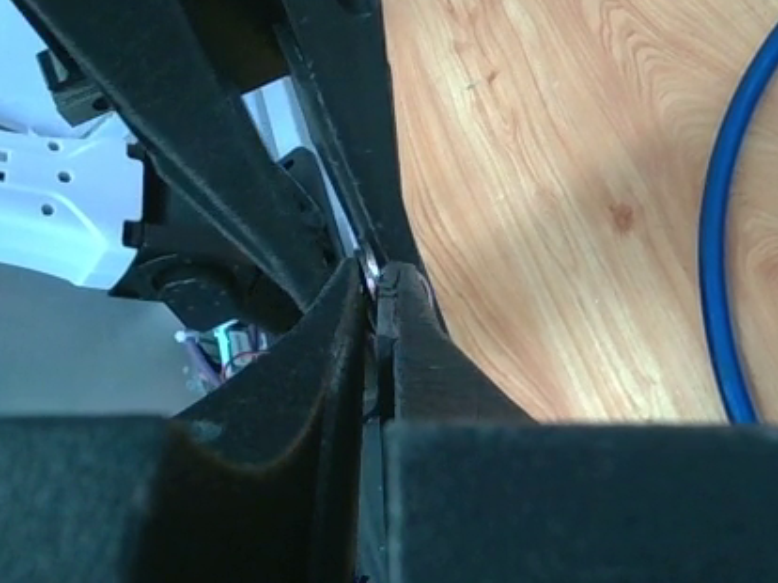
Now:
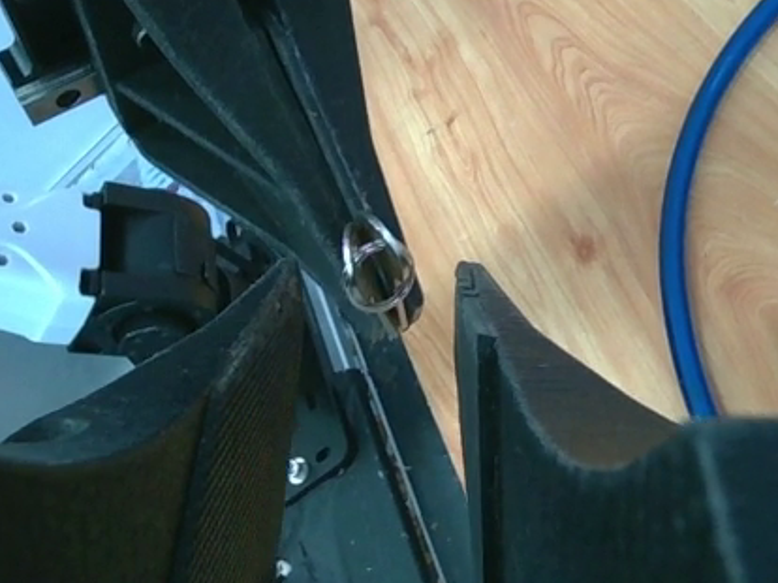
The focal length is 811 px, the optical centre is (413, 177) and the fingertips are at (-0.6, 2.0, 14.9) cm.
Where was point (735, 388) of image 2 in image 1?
[768, 369]
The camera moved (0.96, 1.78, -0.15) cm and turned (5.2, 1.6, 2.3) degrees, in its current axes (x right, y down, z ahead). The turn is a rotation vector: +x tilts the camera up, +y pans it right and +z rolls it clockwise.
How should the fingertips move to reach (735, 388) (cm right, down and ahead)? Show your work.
Match in image 1: (768, 369)
Lens distortion: small
Corrected for the turn = (768, 369) rotated by (-5.2, -1.6, -2.3) degrees = (759, 431)
Parallax in y = 431 - 388 = 43 px
Pixels from centre = 431 - 177 = 254 px
Depth = (focal length · move down - pixels from centre · move ahead) / parallax = (811 · 1.78 - 254 · (-0.15)) / 43 = (1443.58 - (-38.1)) / 43 = 1481.68 / 43 = 34.5 cm
Right of the camera ≈ 13.8 cm
Down from the camera ≈ 9.0 cm
From the fingertips = (right, down, depth) - fingertips = (13.8, 9.0, 34.5) - (-0.6, 2.0, 14.9) = (14.4, 7.0, 19.6) cm
Between the fingers? no
